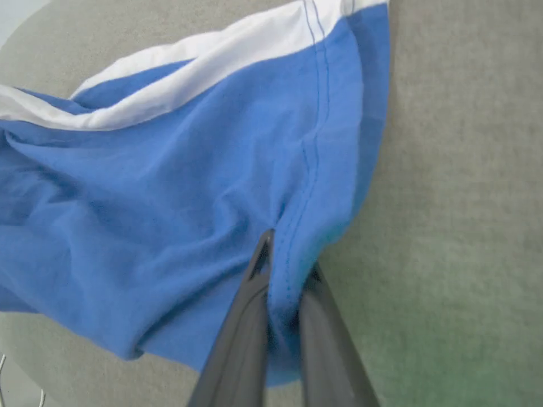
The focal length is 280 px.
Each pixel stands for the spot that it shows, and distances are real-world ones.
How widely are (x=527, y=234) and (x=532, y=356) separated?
40 millimetres

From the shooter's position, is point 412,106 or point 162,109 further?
point 162,109

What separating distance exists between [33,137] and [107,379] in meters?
0.196

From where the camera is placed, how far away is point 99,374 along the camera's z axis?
182 mm

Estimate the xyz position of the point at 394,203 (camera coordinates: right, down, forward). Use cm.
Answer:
(5.0, 0.0, 11.1)

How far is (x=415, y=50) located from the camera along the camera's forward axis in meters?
0.127

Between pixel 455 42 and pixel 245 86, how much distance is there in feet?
0.353

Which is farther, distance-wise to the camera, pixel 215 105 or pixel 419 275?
pixel 215 105

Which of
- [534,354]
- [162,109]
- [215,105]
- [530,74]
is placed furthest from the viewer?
[162,109]

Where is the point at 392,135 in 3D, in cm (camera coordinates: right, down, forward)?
(5.2, -3.0, 12.0)

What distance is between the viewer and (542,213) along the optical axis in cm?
8.6

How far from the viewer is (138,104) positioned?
204 millimetres

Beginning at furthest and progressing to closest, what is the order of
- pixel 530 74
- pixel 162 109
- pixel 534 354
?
pixel 162 109
pixel 530 74
pixel 534 354

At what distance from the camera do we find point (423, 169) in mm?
109

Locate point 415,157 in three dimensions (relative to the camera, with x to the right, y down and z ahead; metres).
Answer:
(0.059, -0.019, 0.112)

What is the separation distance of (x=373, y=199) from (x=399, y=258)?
27mm

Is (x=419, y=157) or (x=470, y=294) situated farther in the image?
(x=419, y=157)

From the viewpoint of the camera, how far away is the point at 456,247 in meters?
0.096

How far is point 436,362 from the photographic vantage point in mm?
89

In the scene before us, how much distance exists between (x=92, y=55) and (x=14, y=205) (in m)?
0.161

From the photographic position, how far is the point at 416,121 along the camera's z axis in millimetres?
117

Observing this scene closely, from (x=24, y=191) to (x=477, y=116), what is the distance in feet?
0.986

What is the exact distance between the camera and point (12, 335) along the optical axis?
0.249 metres
